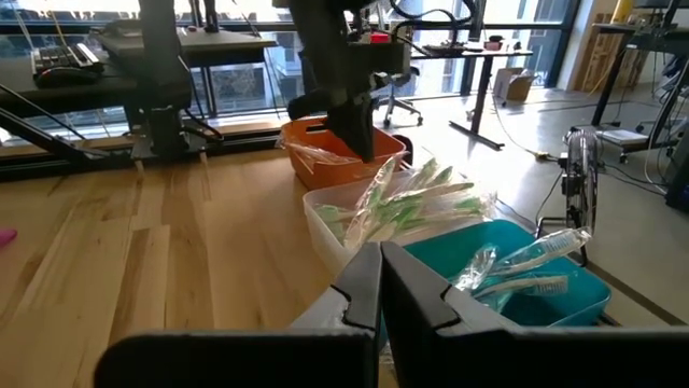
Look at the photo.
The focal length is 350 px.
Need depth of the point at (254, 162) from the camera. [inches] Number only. 25.8
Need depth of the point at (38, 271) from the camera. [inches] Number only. 15.1
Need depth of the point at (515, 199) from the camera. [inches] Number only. 88.9
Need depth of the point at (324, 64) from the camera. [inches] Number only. 14.8
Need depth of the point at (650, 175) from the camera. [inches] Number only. 101.7
